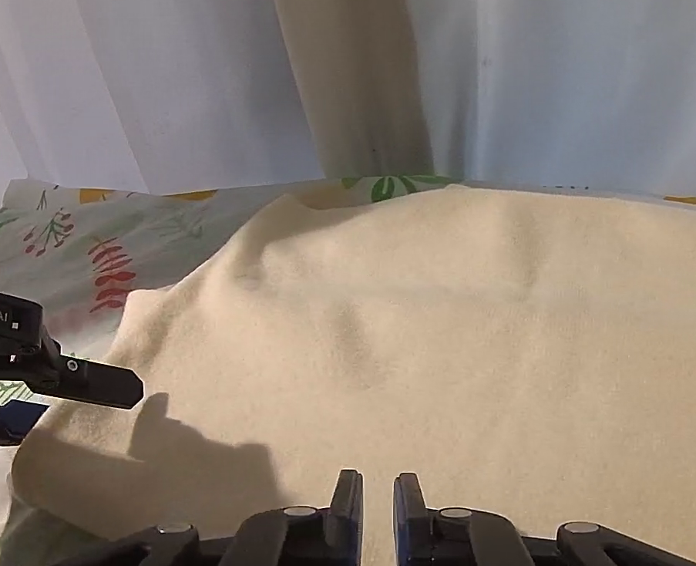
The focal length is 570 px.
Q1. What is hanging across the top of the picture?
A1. It looks like a pale curtain hanging in folds.

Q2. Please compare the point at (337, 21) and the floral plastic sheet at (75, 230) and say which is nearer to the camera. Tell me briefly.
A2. the point at (337, 21)

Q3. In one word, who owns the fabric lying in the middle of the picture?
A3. Unknown

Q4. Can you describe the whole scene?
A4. A large piece of soft, pale fabric lies spread over a sheet printed with leaves and sprigs, with light drapes behind it. The dark jaws of a gripper reach in from the bottom edge, and another dark mechanical part pokes in from the left. Bright light falls across the scene and casts a shadow at the lower left.

